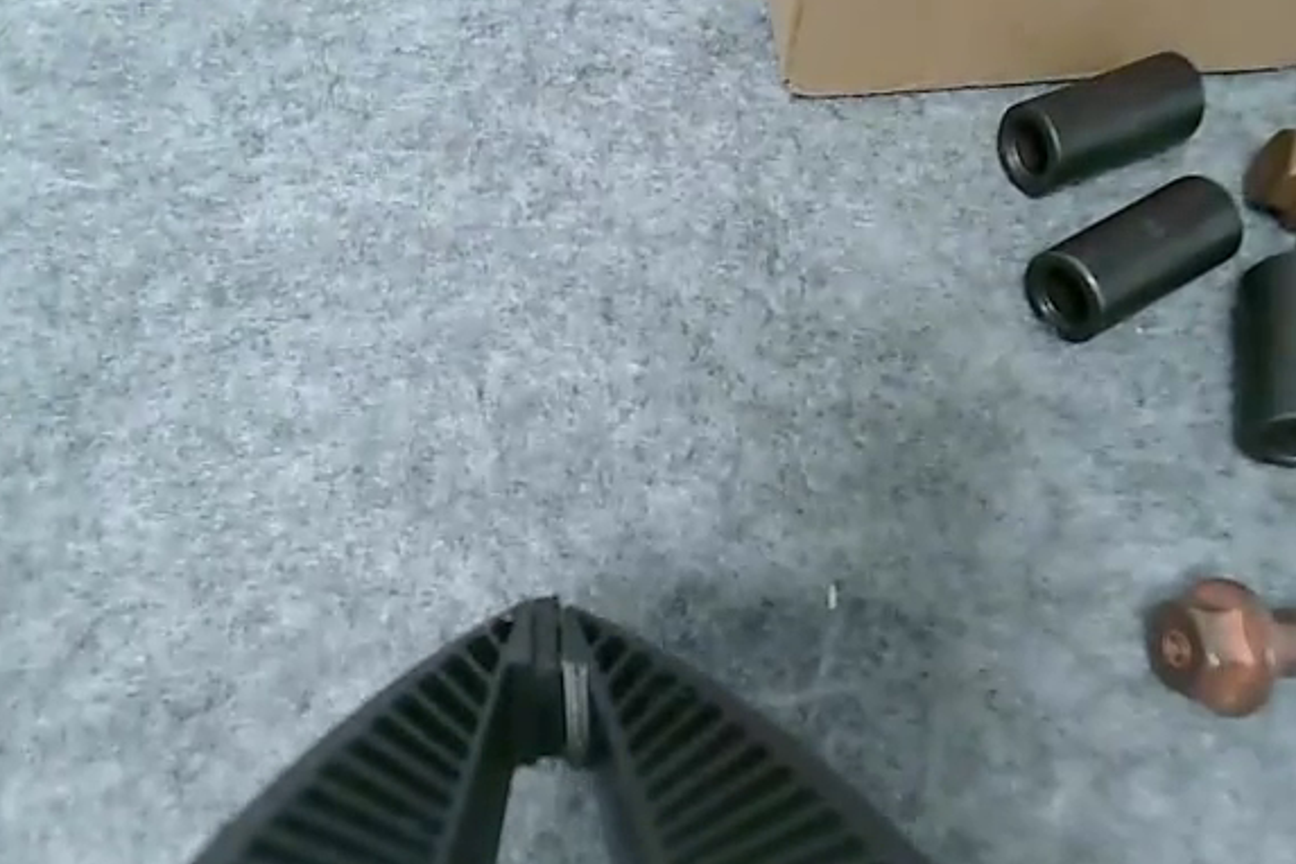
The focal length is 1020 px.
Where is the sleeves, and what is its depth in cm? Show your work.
Position in the image: (1136, 256)
Edge pixels: (1111, 216), (1157, 300)
Apparent size = sqrt((1157 - 1111)^2 + (300 - 216)^2) = 96 px
Physical size: about 1.7 cm
Distance from the camera = focal length * physical size / apparent size = 1020 * 1.7 / 96 = 18.1 cm
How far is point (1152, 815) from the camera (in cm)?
15.4
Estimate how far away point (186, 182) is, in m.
0.207
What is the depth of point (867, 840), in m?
0.087
